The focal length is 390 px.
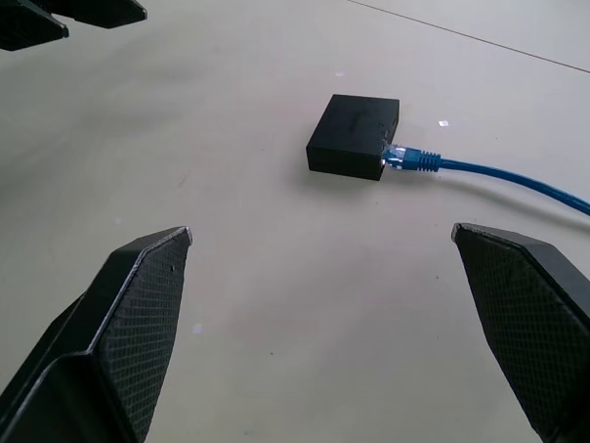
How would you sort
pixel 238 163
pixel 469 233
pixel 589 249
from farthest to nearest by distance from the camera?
pixel 238 163
pixel 589 249
pixel 469 233

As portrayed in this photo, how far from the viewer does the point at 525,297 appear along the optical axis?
7.2cm

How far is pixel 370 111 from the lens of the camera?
229 millimetres

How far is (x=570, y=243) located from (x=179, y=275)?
17.6cm

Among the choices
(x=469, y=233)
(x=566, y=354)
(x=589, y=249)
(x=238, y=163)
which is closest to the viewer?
(x=566, y=354)

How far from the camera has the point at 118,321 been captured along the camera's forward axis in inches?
2.45

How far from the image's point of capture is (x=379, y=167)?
21.1 cm

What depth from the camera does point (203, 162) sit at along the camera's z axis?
253 millimetres

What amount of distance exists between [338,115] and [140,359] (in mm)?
193

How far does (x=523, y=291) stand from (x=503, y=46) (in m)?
0.285

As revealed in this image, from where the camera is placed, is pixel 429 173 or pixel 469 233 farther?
pixel 429 173

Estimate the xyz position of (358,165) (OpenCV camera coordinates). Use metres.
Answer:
(0.035, -0.031, 0.215)

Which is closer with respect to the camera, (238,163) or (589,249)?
(589,249)

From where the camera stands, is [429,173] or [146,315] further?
[429,173]

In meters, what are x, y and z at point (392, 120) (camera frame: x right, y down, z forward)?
(0.057, -0.058, 0.222)

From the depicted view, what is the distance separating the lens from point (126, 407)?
0.064m

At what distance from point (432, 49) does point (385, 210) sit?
0.167m

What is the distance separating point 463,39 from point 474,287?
0.274 meters

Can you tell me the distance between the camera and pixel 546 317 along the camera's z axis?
6.7 centimetres

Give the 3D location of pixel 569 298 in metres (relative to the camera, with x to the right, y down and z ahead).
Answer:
(0.045, 0.013, 0.062)

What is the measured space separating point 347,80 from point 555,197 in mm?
160

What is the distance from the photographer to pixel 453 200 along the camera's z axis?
0.649 feet

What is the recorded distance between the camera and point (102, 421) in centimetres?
6.2
